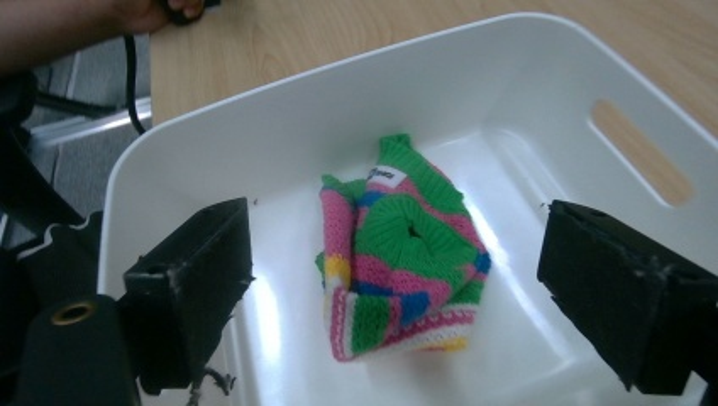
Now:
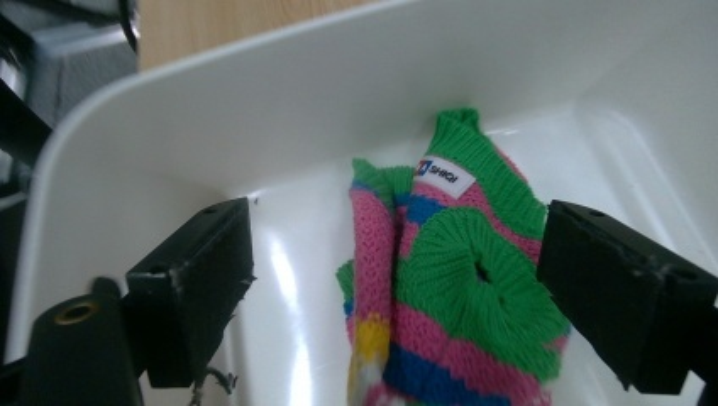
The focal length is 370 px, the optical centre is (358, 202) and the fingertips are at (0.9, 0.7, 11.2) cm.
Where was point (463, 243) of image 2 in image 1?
[398, 211]
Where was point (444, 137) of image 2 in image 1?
[386, 153]
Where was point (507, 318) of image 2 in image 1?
[431, 257]
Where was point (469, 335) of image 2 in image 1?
[405, 266]
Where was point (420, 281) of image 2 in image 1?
[370, 237]
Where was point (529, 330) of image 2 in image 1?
[446, 261]
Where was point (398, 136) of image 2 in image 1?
[354, 158]
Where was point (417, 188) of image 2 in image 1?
[368, 187]
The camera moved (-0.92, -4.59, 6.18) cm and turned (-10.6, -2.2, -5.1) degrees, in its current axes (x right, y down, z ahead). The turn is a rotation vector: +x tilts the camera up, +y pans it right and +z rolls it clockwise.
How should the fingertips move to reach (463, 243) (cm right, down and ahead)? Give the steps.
In image 1: (398, 211)
Lens distortion: small
Corrected for the turn = (398, 211) rotated by (10.6, 2.2, 5.1) degrees = (415, 146)
Parallax in y = 146 - 243 = -97 px
Pixels from centre = 146 - 202 = -56 px
Depth = (focal length * move down - pixels from centre * move ahead) / parallax = (370 * (-4.59) - (-56) * 6.18) / (-97) = (-1698.3 - (-346.08)) / (-97) = -1352.22 / (-97) = 13.9 cm
Right of the camera = (x - centre x) * depth / focal length = (463 - 358) * 13.9 / 370 = 3.9 cm
Down from the camera = (y - centre y) * depth / focal length = (243 - 202) * 13.9 / 370 = 1.5 cm
From the fingertips = (right, down, depth) - fingertips = (3.9, 1.5, 13.9) - (0.9, 0.7, 11.2) = (3.0, 0.8, 2.7) cm
Between the fingers? no
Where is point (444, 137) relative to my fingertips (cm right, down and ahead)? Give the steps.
In image 1: (386, 153)
Lens distortion: small
Corrected for the turn = (386, 153) rotated by (10.6, 2.2, 5.1) degrees = (409, 84)
Parallax in y = 84 - 137 = -53 px
Pixels from centre = 84 - 202 = -118 px
Depth = (focal length * move down - pixels from centre * move ahead) / parallax = (370 * (-4.59) - (-118) * 6.18) / (-53) = (-1698.3 - (-729.24)) / (-53) = -969.06 / (-53) = 18.3 cm
Right of the camera = (x - centre x) * depth / focal length = (444 - 358) * 18.3 / 370 = 4.3 cm
Down from the camera = (y - centre y) * depth / focal length = (137 - 202) * 18.3 / 370 = -3.2 cm
From the fingertips = (right, down, depth) - fingertips = (4.3, -3.2, 18.3) - (0.9, 0.7, 11.2) = (3.4, -3.9, 7.1) cm
Between the fingers? no
